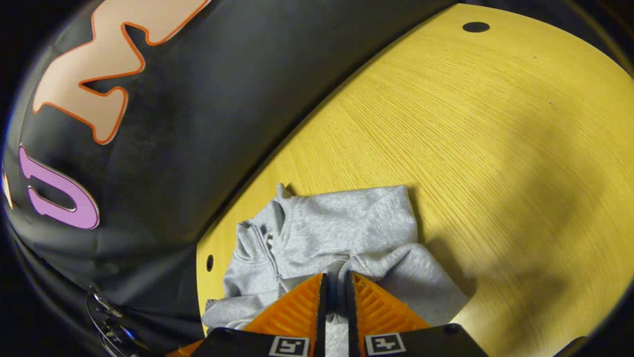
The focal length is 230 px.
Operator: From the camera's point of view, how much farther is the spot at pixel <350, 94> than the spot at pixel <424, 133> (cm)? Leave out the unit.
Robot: 12.9
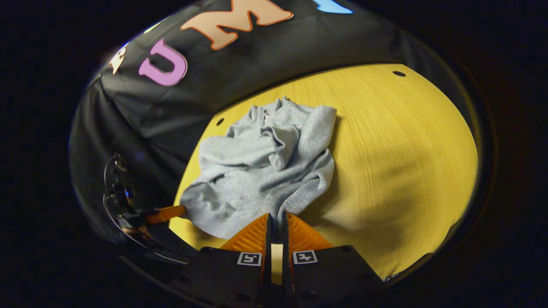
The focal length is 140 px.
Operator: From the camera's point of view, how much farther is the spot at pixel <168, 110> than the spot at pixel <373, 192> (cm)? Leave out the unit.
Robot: 33.6
